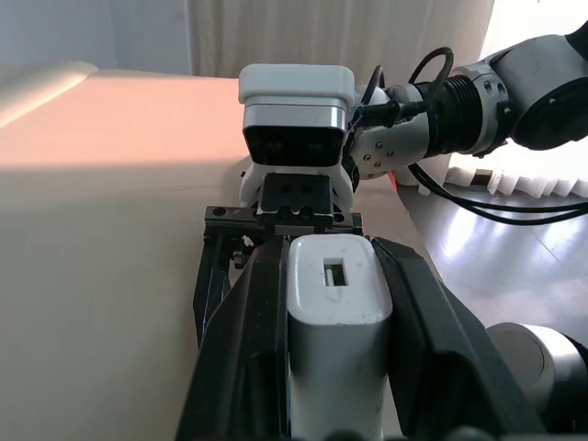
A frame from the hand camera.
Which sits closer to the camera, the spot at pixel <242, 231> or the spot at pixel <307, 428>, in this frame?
the spot at pixel <307, 428>
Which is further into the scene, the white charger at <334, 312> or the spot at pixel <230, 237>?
the spot at pixel <230, 237>
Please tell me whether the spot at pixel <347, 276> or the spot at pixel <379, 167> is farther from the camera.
the spot at pixel <379, 167>
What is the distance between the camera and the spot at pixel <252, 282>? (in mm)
around 74 mm
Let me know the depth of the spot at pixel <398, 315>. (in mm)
around 70 mm
